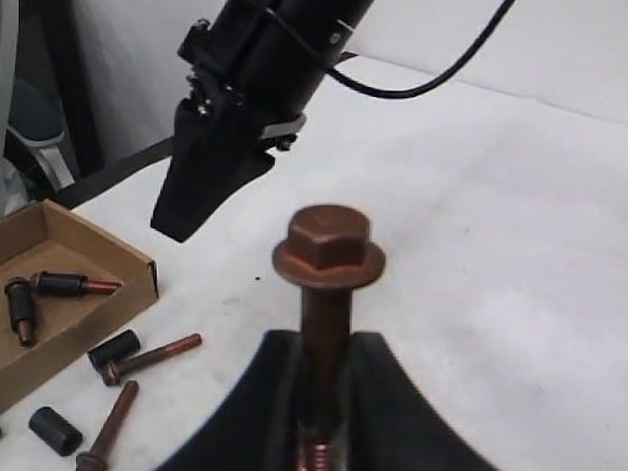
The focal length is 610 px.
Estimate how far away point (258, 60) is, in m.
0.296
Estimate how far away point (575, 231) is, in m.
0.578
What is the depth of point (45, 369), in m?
0.440
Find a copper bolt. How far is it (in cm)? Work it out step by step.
Position in the image: (115, 370)
Opposite edges: (102, 377), (201, 344)
Size in the image = sqrt((201 - 102)^2 + (377 - 344)^2) = 104 px
Physical size: about 7.3 cm
Depth = focal length * physical size / size in the image = 610 * 7.3 / 104 = 42.8 cm
